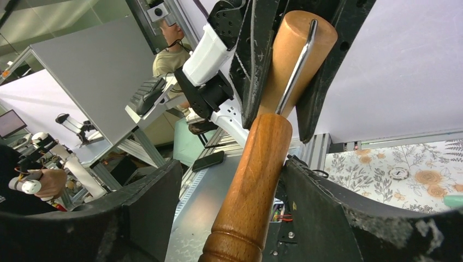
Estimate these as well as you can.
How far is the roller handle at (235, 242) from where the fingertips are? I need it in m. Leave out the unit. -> 0.053
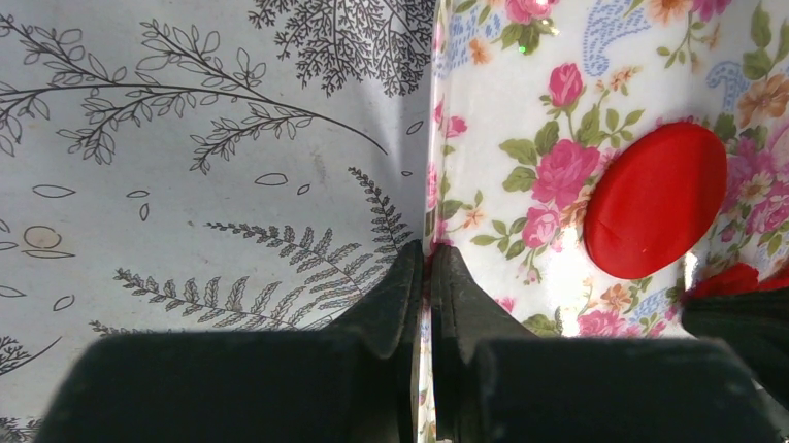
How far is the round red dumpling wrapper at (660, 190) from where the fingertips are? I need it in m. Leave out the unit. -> 0.088
